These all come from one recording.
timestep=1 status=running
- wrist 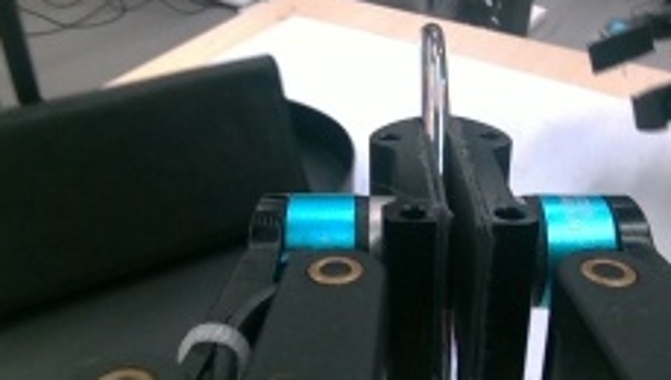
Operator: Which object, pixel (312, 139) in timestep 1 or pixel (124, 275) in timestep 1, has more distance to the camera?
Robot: Pixel (312, 139) in timestep 1
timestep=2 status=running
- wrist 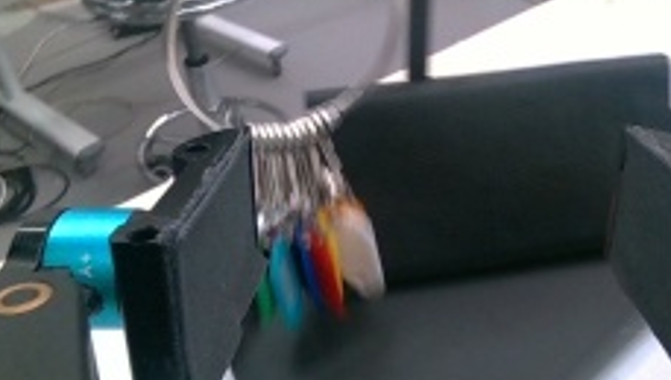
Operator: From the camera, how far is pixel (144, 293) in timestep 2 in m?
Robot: 0.08 m
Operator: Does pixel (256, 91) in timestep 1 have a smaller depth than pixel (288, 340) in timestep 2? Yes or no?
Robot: No
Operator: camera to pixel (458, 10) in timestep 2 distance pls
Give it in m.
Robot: 2.07 m
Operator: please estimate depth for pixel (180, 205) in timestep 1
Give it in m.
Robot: 0.35 m
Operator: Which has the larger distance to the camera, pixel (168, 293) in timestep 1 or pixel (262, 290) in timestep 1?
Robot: Pixel (168, 293) in timestep 1
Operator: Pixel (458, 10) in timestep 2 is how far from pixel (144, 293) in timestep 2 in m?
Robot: 2.13 m
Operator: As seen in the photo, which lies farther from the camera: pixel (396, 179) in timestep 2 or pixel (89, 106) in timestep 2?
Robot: Pixel (89, 106) in timestep 2
